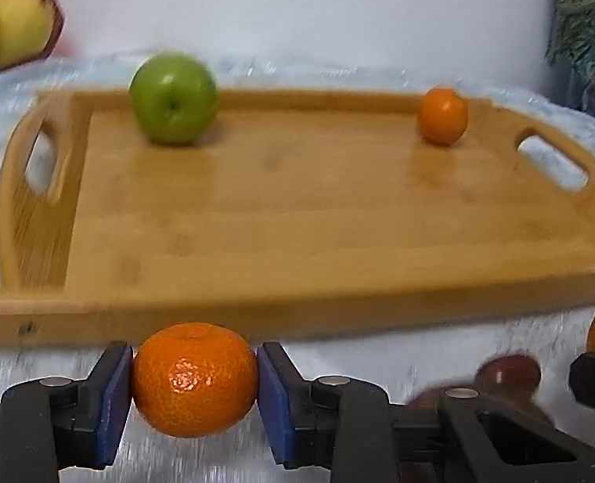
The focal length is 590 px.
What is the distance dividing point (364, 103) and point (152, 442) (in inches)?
13.47

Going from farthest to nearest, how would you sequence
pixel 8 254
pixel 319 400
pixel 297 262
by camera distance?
pixel 297 262 → pixel 8 254 → pixel 319 400

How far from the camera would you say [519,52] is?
32.79 inches

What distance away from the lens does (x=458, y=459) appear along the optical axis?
0.086m

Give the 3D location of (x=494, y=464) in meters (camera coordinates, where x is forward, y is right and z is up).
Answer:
(0.077, 0.029, -0.032)

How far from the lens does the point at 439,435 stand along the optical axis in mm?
98

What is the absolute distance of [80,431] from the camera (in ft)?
0.311

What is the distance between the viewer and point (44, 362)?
0.693 feet

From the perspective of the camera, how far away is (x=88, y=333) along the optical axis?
21.3 cm

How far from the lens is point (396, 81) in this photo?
637 millimetres

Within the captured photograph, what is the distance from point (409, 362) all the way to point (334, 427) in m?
0.145

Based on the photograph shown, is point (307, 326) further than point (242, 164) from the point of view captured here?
No

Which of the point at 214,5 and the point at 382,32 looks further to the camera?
the point at 382,32

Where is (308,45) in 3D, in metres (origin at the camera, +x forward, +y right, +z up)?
(0.764, 0.019, 0.265)

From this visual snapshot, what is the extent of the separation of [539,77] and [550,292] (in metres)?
0.710

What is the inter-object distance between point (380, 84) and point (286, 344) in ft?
1.427

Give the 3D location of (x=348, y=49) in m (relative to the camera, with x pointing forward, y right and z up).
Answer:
(0.778, 0.076, 0.263)

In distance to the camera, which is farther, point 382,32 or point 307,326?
point 382,32

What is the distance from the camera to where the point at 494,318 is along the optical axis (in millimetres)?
271

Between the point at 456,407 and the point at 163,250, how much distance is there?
198mm

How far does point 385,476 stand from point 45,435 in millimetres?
50

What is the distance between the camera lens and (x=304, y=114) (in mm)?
446

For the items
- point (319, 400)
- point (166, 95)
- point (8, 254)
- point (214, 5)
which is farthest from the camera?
point (214, 5)
